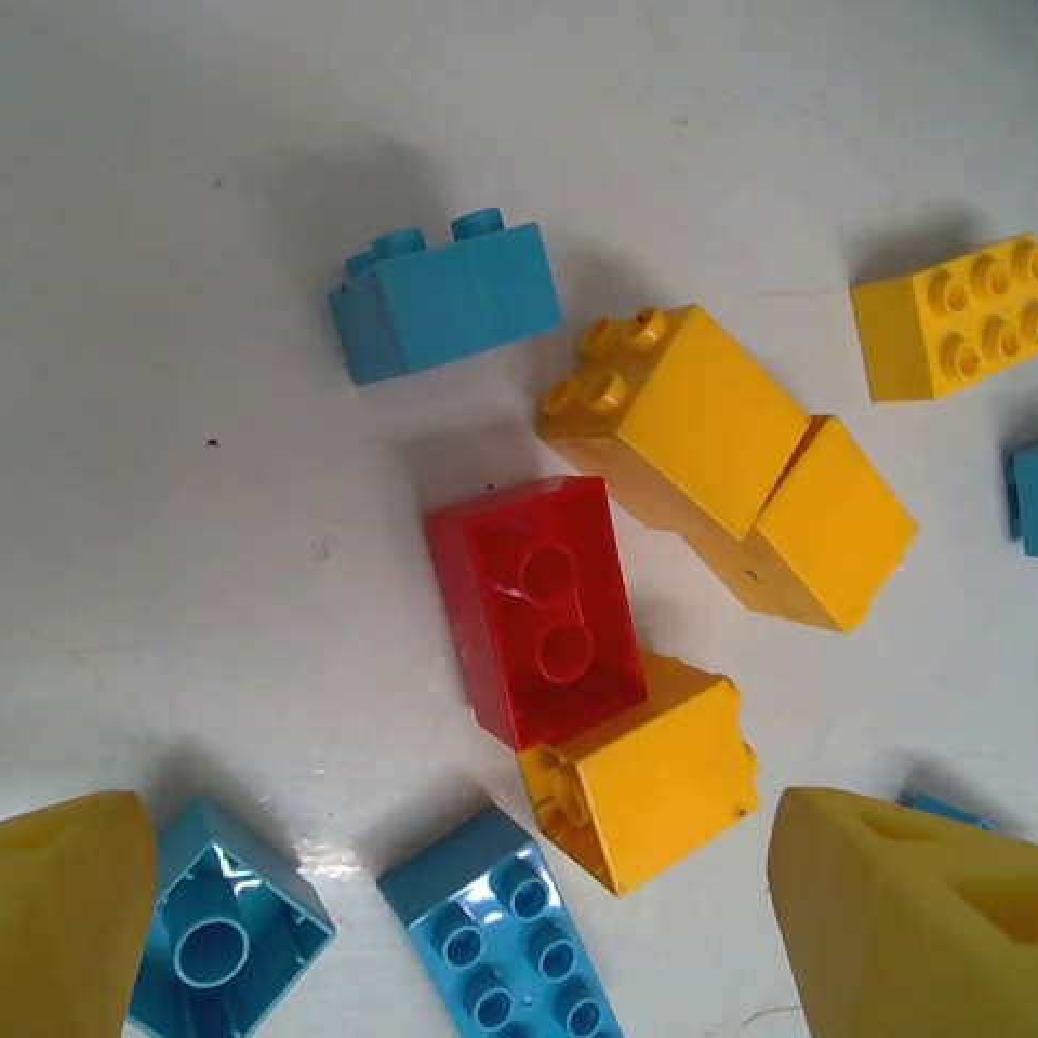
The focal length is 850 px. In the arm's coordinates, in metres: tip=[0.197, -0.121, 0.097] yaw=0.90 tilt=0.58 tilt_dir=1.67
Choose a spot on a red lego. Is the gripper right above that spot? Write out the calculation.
Red lego: pixel (524, 552)
Spot straight below the gripper: (280, 672)
Error right in the picture: about 0.043 m
Error up in the picture: about 0.024 m
Picture right, in the arm's axes = (cos(yaw), sin(yaw)) = (cos(0.90), sin(0.90)) = (0.622, 0.783)
Picture up, in the arm's axes = (-sin(yaw), cos(yaw)) = (-0.783, 0.622)
Move = error right * picture right + error up * picture up = 0.043 * (0.622, 0.783) + 0.024 * (-0.783, 0.622) = (0.008, 0.049) m
New position = tip + move = (0.197, -0.121) + (0.008, 0.049) = (0.205, -0.072) m
Distance to move = sqrt(0.008^2 + 0.049^2) = 0.050 m
Lined up (within 0.02 m)? 0.050 >= 0.02, so no
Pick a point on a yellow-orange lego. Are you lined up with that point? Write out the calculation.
Yellow-orange lego: pixel (630, 794)
Spot straight below the gripper: (280, 672)
Error right in the picture: about 0.060 m
Error up in the picture: about -0.025 m
Picture right, in the arm's axes = (cos(yaw), sin(yaw)) = (cos(0.90), sin(0.90)) = (0.622, 0.783)
Picture up, in the arm's axes = (-sin(yaw), cos(yaw)) = (-0.783, 0.622)
Move = error right * picture right + error up * picture up = 0.060 * (0.622, 0.783) + (-0.025) * (-0.783, 0.622) = (0.057, 0.031) m
New position = tip + move = (0.197, -0.121) + (0.057, 0.031) = (0.254, -0.090) m
Distance to move = sqrt(0.057^2 + 0.031^2) = 0.065 m
Lined up (within 0.02 m)? 0.065 >= 0.02, so no
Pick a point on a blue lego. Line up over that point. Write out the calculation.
Blue lego: pixel (476, 902)
Spot straight below the gripper: (280, 672)
Error right in the picture: about 0.034 m
Error up in the picture: about -0.047 m
Picture right, in the arm's axes = (cos(yaw), sin(yaw)) = (cos(0.90), sin(0.90)) = (0.622, 0.783)
Picture up, in the arm's axes = (-sin(yaw), cos(yaw)) = (-0.783, 0.622)
Move = error right * picture right + error up * picture up = 0.034 * (0.622, 0.783) + (-0.047) * (-0.783, 0.622) = (0.058, -0.003) m
New position = tip + move = (0.197, -0.121) + (0.058, -0.003) = (0.255, -0.124) m
Distance to move = sqrt(0.058^2 + (-0.003)^2) = 0.058 m
Lined up before moving (within 0.02 m)? 0.058 >= 0.02, so no
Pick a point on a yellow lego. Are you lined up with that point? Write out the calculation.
Yellow lego: pixel (948, 325)
Spot straight below the gripper: (280, 672)
Error right in the picture: about 0.164 m
Error up in the picture: about 0.074 m
Picture right, in the arm's axes = (cos(yaw), sin(yaw)) = (cos(0.90), sin(0.90)) = (0.622, 0.783)
Picture up, in the arm's axes = (-sin(yaw), cos(yaw)) = (-0.783, 0.622)
Move = error right * picture right + error up * picture up = 0.164 * (0.622, 0.783) + 0.074 * (-0.783, 0.622) = (0.044, 0.174) m
New position = tip + move = (0.197, -0.121) + (0.044, 0.174) = (0.241, 0.053) m
Distance to move = sqrt(0.044^2 + 0.174^2) = 0.179 m
Lined up (within 0.02 m)? 0.179 >= 0.02, so no
